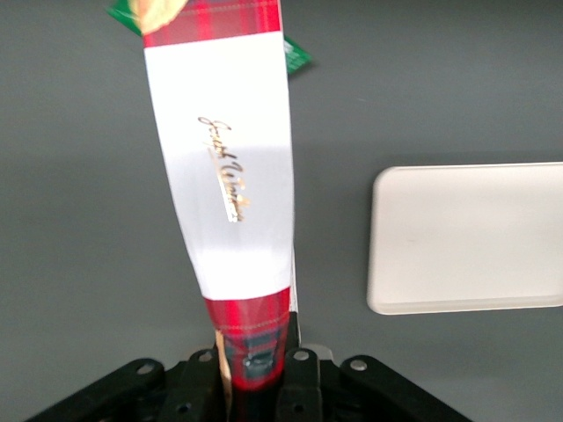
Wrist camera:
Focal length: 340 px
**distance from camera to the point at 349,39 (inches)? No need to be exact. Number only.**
18

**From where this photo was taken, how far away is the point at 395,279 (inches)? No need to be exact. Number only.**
21

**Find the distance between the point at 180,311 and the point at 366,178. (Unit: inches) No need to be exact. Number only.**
14

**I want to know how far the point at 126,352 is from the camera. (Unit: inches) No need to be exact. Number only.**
23

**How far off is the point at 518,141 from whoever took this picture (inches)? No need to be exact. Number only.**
19

